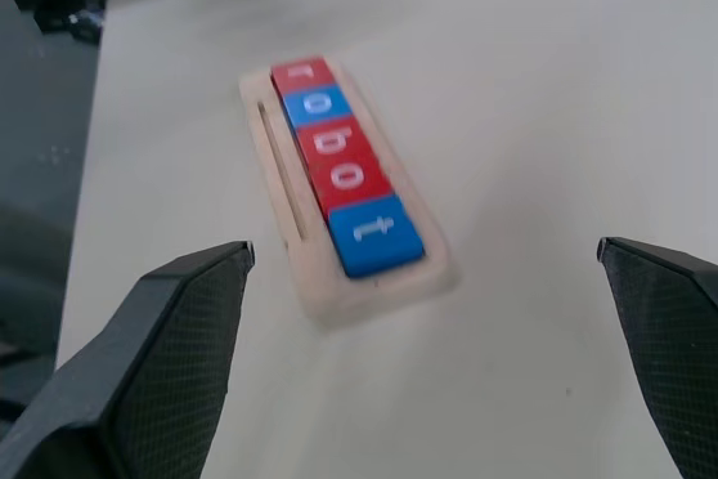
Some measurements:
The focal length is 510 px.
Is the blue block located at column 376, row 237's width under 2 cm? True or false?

false

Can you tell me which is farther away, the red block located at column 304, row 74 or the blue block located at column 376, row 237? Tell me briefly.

Farther: the red block

